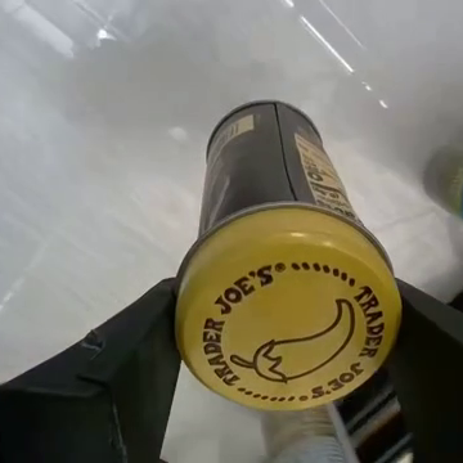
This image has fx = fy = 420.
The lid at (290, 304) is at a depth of 8 cm.
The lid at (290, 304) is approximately 5 cm in width.
